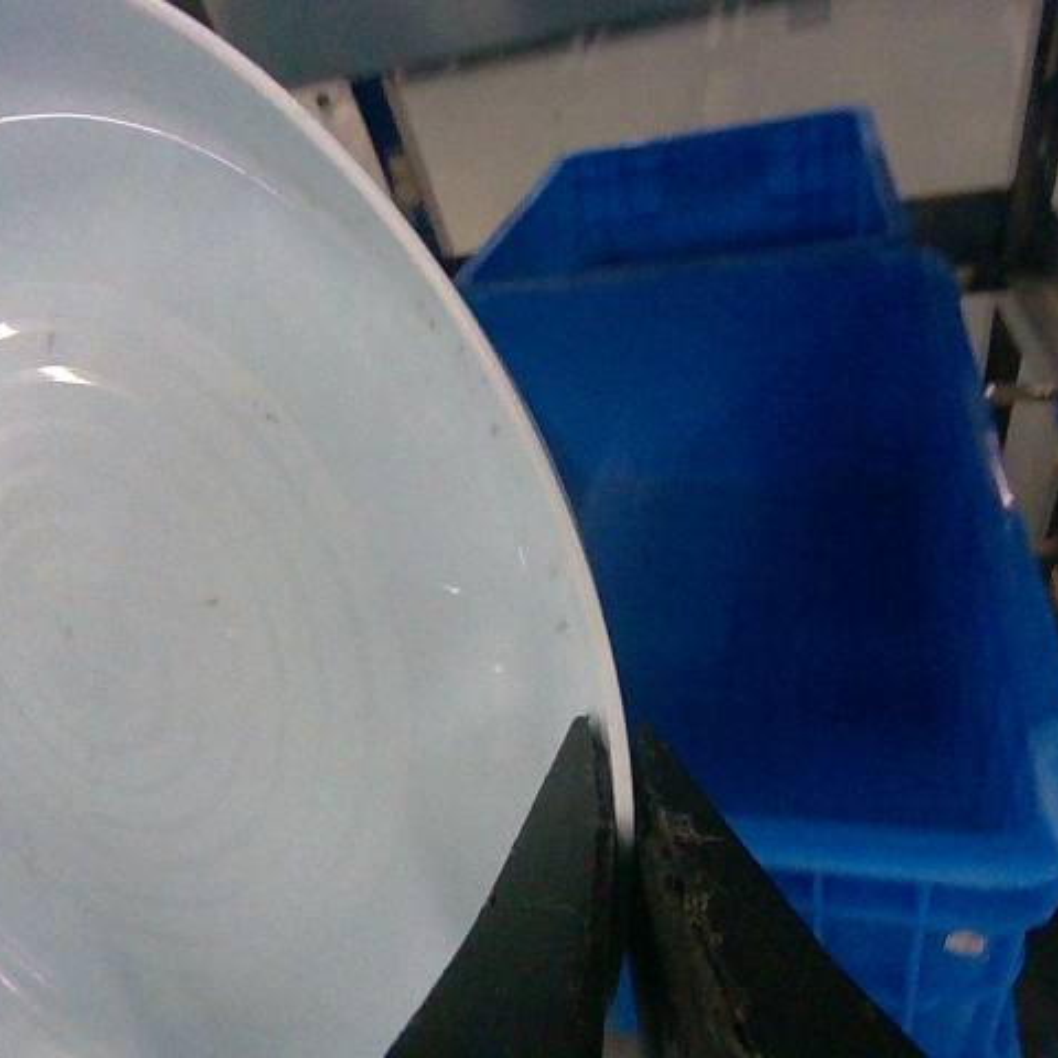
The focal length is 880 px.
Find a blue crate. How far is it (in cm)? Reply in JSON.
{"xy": [741, 188], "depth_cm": 96.1}
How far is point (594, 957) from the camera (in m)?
0.068
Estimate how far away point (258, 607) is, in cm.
11.7
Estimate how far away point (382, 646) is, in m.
0.112
